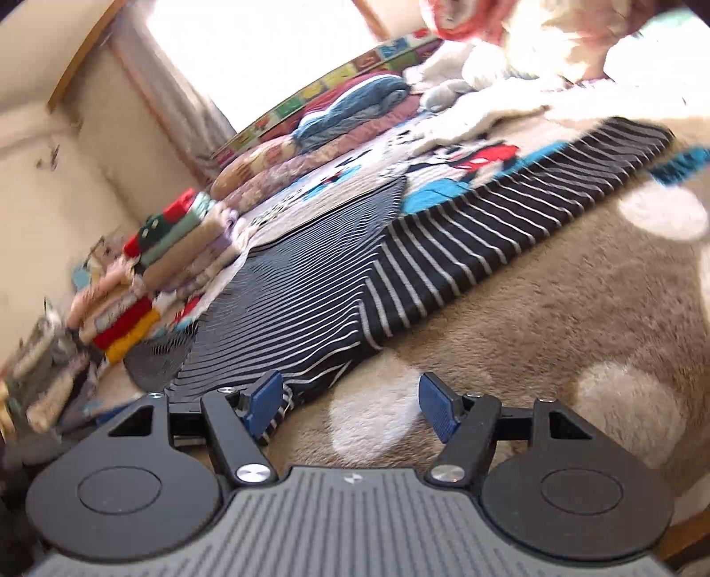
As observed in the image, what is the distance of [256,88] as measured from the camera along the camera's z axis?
1.659 meters

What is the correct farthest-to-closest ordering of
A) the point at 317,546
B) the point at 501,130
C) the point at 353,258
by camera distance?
1. the point at 501,130
2. the point at 353,258
3. the point at 317,546

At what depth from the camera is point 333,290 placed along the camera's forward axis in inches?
11.80

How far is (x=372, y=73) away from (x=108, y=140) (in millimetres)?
2058

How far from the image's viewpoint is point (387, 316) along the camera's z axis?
8.48 inches

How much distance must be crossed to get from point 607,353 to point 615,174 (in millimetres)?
171

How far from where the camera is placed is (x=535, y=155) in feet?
1.016

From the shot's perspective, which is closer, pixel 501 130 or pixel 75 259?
pixel 501 130

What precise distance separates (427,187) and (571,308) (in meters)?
0.305

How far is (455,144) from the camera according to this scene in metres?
0.496

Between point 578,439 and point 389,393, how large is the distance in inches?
4.99

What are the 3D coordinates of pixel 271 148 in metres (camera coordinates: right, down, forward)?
(-0.398, -0.758, 1.504)

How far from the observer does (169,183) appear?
203.7cm

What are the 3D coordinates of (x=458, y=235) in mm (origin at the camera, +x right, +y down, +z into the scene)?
(84, -50, 247)

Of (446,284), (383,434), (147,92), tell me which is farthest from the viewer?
(147,92)

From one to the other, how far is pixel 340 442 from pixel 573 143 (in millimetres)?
339

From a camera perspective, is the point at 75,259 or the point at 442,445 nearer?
the point at 442,445

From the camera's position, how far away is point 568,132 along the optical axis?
31.3 centimetres

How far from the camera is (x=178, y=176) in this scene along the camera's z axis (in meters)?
2.002

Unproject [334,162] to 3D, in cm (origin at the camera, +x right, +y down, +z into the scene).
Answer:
(-6.6, -55.0, 124.8)

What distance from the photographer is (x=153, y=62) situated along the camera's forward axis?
1401mm

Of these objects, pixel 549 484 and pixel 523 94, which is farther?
pixel 523 94

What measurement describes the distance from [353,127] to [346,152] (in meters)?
0.124
